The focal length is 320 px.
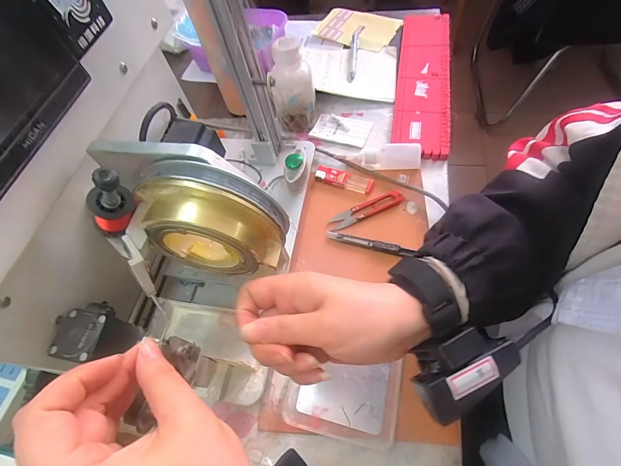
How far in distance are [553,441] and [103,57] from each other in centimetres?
50.3

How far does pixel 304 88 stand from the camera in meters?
0.455

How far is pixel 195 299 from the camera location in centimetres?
37.0

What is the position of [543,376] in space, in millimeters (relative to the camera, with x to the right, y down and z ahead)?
(225, 139, 309)

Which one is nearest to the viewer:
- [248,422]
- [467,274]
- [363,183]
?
[467,274]

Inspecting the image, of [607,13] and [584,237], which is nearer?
[584,237]

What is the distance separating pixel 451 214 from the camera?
266mm

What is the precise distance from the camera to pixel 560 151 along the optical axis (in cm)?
26.3

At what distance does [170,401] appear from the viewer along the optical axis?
168mm

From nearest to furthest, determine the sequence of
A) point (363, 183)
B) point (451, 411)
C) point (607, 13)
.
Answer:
point (451, 411), point (363, 183), point (607, 13)

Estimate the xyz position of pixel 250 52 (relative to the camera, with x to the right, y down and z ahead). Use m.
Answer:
(-0.064, -0.194, 0.343)

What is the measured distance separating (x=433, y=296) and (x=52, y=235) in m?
0.309

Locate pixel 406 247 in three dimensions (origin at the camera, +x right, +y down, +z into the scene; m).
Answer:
(0.117, 0.017, 0.388)

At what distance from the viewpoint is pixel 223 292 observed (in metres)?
0.369

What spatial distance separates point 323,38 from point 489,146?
0.915m

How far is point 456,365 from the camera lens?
208 millimetres

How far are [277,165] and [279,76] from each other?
12.1cm

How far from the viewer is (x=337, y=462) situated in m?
0.301

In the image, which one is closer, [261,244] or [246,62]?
[261,244]

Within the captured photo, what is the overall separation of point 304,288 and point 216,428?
95 millimetres

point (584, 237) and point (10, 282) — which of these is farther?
point (10, 282)

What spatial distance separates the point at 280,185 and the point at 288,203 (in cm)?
3.6

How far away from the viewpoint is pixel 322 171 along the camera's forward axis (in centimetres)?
45.0
